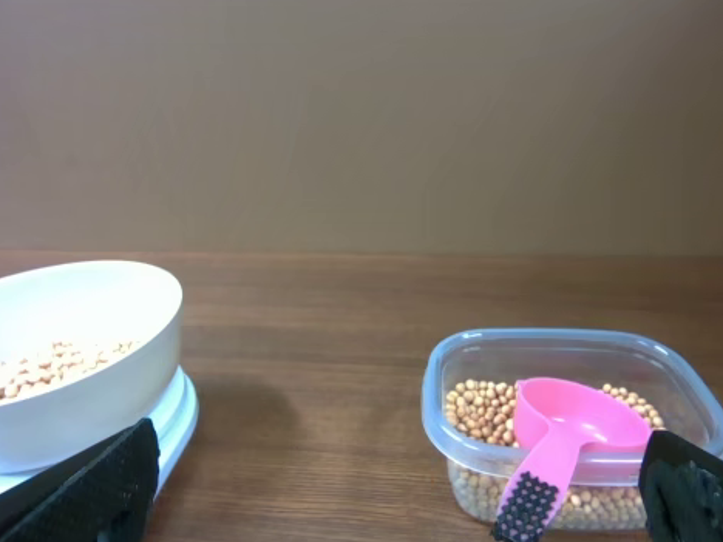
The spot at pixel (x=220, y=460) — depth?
That's 0.345 m.

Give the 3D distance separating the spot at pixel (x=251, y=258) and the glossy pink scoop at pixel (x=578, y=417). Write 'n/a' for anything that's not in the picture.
Roughly 0.454 m.

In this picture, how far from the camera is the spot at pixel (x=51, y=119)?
I'd say 0.619 m.

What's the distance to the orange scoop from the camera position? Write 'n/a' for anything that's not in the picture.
n/a

